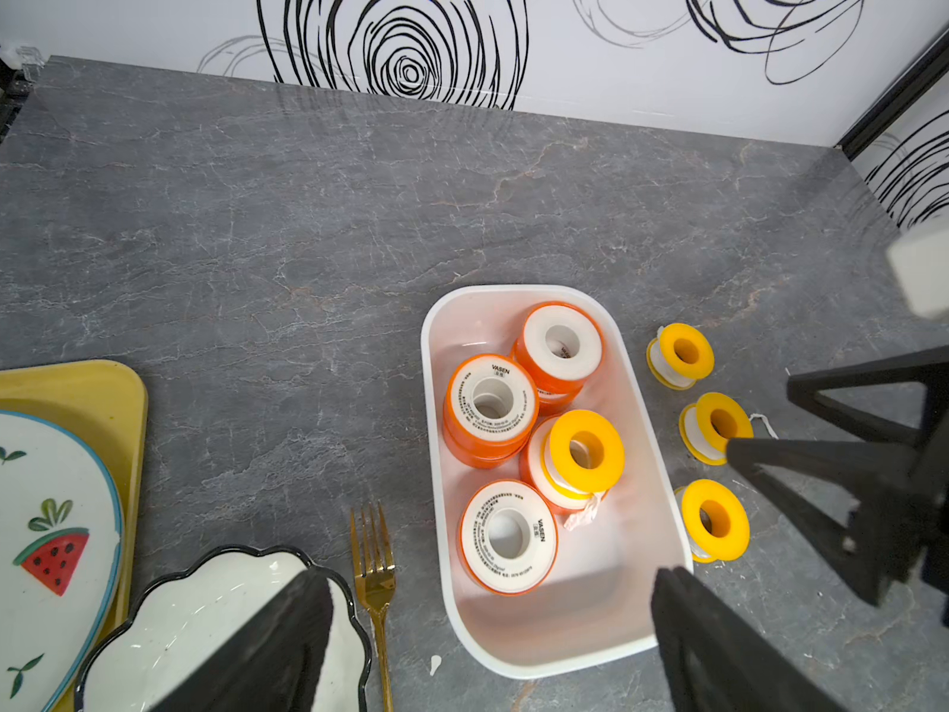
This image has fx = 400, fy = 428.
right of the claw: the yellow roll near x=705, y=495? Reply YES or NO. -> YES
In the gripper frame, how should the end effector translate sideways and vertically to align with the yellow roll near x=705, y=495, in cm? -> right 17.7 centimetres and down 15.3 centimetres
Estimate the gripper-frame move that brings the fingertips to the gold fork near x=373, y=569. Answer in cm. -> left 8.1 centimetres, down 15.7 centimetres and forward 12.2 centimetres
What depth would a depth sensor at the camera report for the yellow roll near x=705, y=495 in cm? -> 32.7 centimetres
